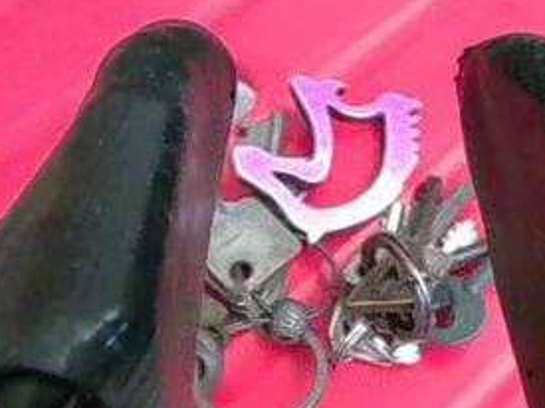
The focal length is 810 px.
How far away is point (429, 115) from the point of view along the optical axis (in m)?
0.24

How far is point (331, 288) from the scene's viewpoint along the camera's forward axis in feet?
0.71

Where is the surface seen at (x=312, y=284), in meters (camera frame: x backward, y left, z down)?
(-0.217, -0.011, 0.021)

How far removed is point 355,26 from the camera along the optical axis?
0.845 feet

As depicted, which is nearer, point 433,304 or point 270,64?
point 433,304

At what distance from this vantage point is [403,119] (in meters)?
0.24

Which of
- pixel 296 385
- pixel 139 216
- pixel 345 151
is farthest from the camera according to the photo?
pixel 345 151

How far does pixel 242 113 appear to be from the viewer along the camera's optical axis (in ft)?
0.79

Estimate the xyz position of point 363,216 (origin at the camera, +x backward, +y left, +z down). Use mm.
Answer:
(-222, -25, 3)

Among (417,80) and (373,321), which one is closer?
(373,321)

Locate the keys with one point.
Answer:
(395, 298)

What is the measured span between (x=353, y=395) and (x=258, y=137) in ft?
0.25

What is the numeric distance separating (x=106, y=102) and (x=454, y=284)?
0.511ft

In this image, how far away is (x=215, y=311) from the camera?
20.5 cm

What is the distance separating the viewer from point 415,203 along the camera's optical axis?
22.7cm

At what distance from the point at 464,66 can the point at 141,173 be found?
54 mm

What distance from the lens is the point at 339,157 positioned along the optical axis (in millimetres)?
237
